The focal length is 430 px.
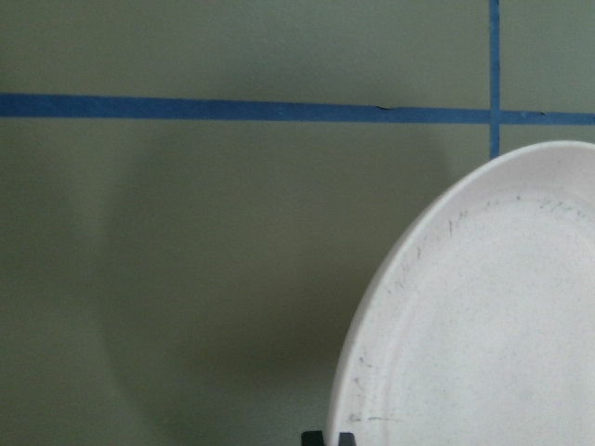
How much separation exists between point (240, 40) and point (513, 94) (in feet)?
0.666

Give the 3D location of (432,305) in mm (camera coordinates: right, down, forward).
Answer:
(59, 35, 191)

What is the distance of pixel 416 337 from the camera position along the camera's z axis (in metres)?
0.186

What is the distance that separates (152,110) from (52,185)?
0.056 meters

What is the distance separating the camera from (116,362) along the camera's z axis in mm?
208

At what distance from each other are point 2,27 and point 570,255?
285 mm

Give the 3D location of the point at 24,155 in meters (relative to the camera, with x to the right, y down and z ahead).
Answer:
(-0.117, -0.030, 0.185)

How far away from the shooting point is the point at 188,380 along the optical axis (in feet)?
0.734

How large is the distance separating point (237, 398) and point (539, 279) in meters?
0.169

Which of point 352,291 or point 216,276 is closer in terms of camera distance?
point 216,276

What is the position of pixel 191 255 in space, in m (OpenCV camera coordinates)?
(-0.054, 0.015, 0.219)

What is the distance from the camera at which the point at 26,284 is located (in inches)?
7.45

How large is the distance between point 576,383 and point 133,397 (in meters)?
0.226

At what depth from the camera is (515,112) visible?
311 millimetres

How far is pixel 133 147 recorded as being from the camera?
0.667ft

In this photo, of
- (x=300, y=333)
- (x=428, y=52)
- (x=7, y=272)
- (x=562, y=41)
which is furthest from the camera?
(x=562, y=41)

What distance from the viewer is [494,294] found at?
0.673ft

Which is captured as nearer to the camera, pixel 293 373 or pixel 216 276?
pixel 216 276

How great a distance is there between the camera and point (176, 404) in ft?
0.728

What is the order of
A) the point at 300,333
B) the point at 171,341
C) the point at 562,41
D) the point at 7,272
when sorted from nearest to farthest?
the point at 7,272
the point at 171,341
the point at 300,333
the point at 562,41

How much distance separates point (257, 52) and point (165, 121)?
0.200 feet

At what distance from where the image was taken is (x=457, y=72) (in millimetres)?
284

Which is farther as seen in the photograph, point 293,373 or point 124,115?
point 293,373
